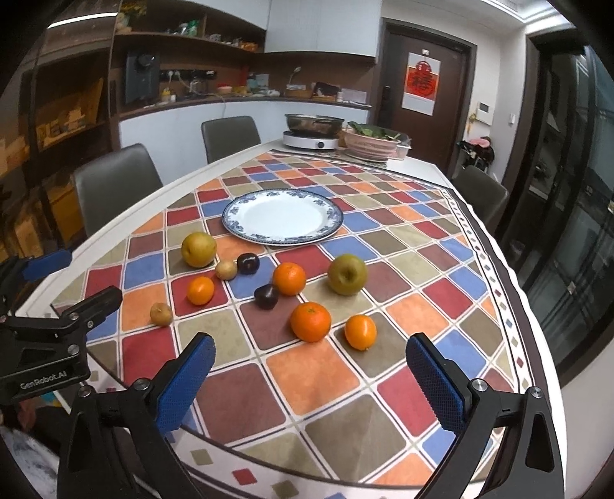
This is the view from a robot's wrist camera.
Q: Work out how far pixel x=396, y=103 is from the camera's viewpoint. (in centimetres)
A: 190 centimetres
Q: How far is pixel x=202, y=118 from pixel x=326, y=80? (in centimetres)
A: 139 centimetres
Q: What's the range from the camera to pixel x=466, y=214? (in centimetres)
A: 58 centimetres
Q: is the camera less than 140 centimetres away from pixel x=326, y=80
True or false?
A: false
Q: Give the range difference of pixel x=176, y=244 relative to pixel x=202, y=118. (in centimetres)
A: -78 centimetres
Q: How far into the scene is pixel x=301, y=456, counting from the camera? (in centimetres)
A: 14 centimetres
